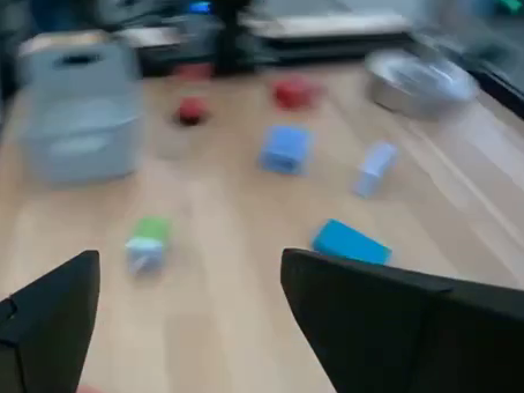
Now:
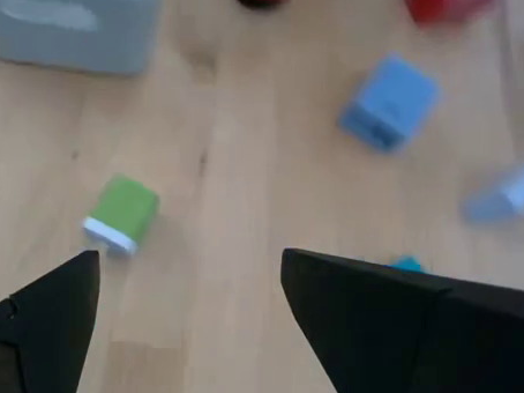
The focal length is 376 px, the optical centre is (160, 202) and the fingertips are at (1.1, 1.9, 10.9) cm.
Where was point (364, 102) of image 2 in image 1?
[272, 149]
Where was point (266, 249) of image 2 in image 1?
[245, 242]
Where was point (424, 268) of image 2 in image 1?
[343, 224]
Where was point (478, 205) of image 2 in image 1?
[358, 183]
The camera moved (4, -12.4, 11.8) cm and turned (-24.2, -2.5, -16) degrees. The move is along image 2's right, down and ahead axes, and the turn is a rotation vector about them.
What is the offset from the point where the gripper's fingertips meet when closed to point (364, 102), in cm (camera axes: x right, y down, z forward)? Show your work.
Match in image 1: (272, 149)
Lens distortion: small
Without the rotation = (272, 149) rotated by (24.2, 2.5, 16) degrees = (345, 10)
Shift in y = 10 − 102 = -92 px
Pixels from centre = 10 − 202 = -192 px
Depth = (focal length × move down − pixels from centre × move ahead) / shift = (376 × (-12.4) − (-192) × 11.8) / (-92) = (-4662.4 − (-2265.6)) / (-92) = -2396.8 / (-92) = 26.1 cm
Right of the camera = (x − centre x) × depth / focal length = (364 − 160) × 26.1 / 376 = 14.2 cm
Down from the camera = (y − centre y) × depth / focal length = (102 − 202) × 26.1 / 376 = -6.9 cm
Offset = (right, down, depth) − fingertips = (14.2, -6.9, 26.1) − (1.1, 1.9, 10.9) = (13.1, -8.8, 15.2) cm
Would closing now pinch that exact spot? no
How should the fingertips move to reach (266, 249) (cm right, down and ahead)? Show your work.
Match in image 1: (245, 242)
Lens distortion: small
Without the rotation = (245, 242) rotated by (24.2, 2.5, 16) degrees = (273, 107)
Shift in y = 107 − 249 = -142 px
Pixels from centre = 107 − 202 = -95 px
Depth = (focal length × move down − pixels from centre × move ahead) / shift = (376 × (-12.4) − (-95) × 11.8) / (-142) = (-4662.4 − (-1121)) / (-142) = -3541.4 / (-142) = 24.9 cm
Right of the camera = (x − centre x) × depth / focal length = (266 − 160) × 24.9 / 376 = 7.0 cm
Down from the camera = (y − centre y) × depth / focal length = (249 − 202) × 24.9 / 376 = 3.1 cm
Offset = (right, down, depth) − fingertips = (7.0, 3.1, 24.9) − (1.1, 1.9, 10.9) = (5.9, 1.2, 14.0) cm
Would closing now pinch that exact spot? no
